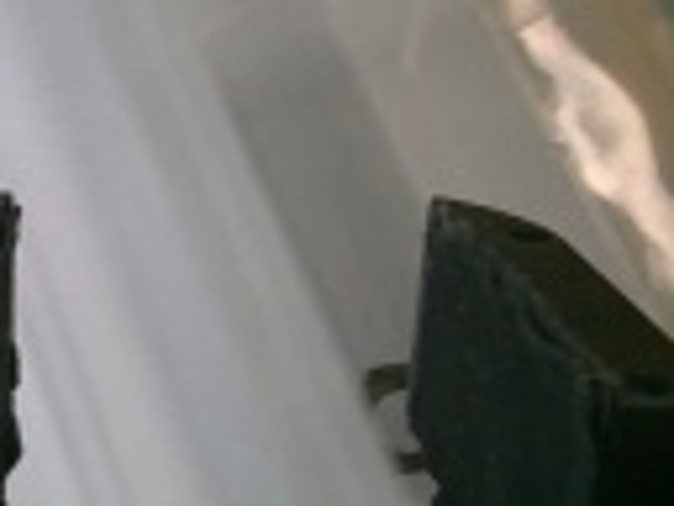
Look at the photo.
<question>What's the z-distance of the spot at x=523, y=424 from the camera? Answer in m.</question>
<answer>0.086 meters</answer>
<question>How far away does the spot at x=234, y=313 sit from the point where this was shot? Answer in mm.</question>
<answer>260 millimeters</answer>
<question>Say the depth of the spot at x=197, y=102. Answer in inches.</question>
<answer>6.7 inches</answer>
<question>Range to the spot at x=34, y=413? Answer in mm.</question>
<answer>250 millimeters</answer>
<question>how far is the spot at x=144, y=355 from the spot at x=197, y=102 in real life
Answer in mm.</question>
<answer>98 millimeters</answer>
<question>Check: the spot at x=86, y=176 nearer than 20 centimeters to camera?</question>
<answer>nope</answer>
